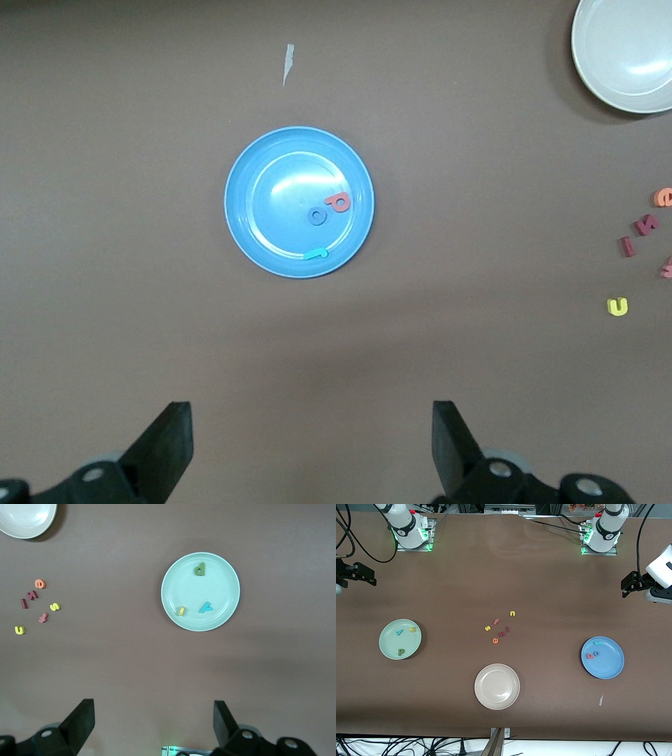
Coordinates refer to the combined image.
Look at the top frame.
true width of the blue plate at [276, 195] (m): 0.20
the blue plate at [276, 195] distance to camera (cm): 55
